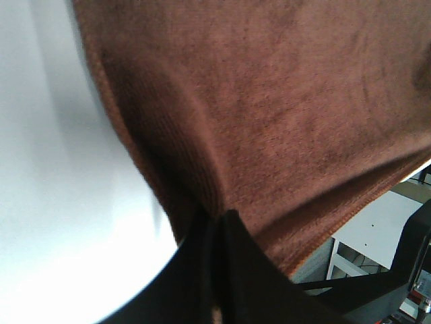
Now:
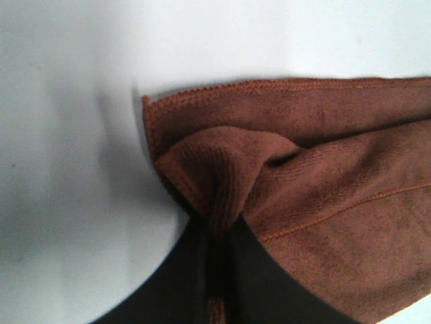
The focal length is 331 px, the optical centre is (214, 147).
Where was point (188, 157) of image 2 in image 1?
moved
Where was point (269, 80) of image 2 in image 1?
out of view
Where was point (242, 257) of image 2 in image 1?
on the gripper
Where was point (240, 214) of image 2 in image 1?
on the gripper
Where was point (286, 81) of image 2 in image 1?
out of view
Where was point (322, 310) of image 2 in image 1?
on the gripper
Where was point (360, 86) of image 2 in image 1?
out of view
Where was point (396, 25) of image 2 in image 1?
out of view
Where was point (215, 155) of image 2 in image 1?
moved
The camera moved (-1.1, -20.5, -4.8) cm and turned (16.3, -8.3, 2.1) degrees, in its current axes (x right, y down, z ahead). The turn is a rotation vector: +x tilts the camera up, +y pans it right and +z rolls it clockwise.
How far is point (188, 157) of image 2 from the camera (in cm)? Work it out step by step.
Match in image 1: it moved, so can't triangulate
Depth by eye ≈ 12.1 cm
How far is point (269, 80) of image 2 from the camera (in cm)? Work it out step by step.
Match in image 1: out of view, so can't triangulate
Depth by eye ≈ 15.6 cm
